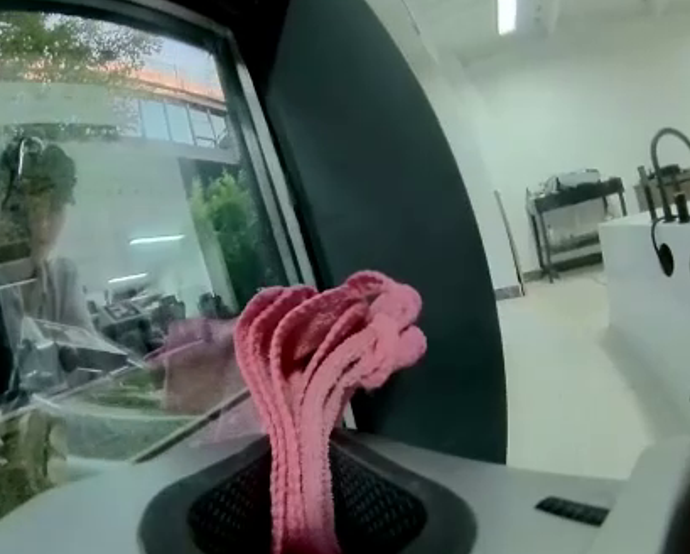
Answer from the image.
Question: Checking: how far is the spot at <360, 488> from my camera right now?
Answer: 6.5 centimetres.

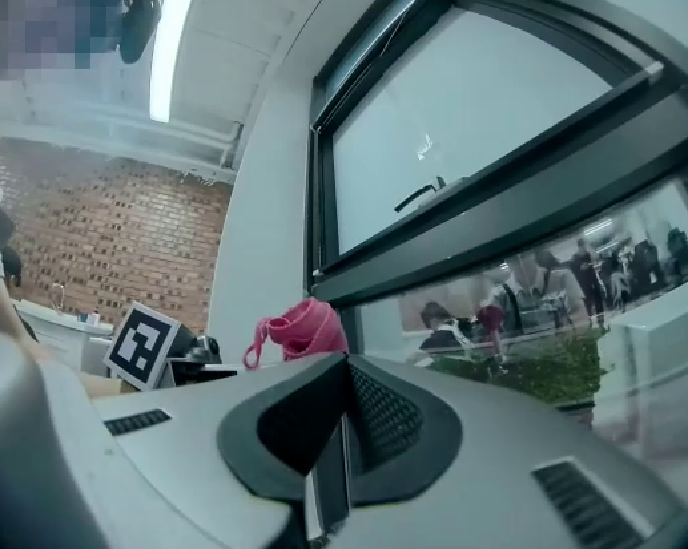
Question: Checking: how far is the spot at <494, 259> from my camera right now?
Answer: 29.7 centimetres.

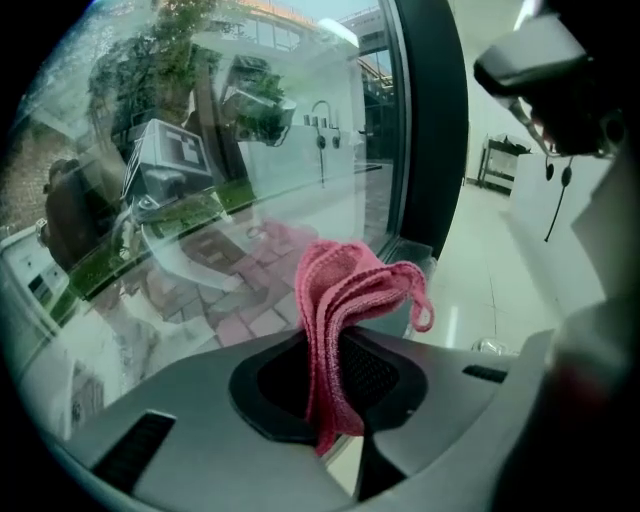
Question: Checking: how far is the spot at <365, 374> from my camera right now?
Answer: 6.7 centimetres.

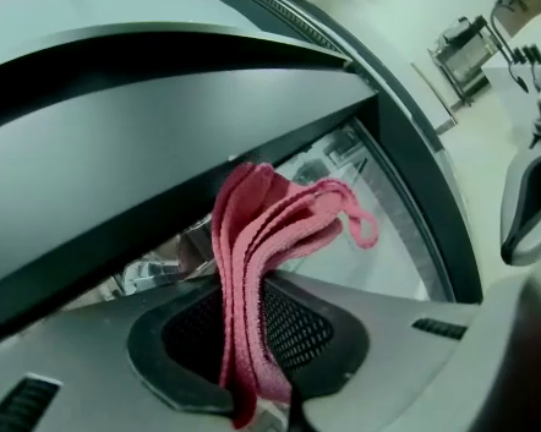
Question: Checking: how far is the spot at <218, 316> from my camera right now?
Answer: 8.9 centimetres.

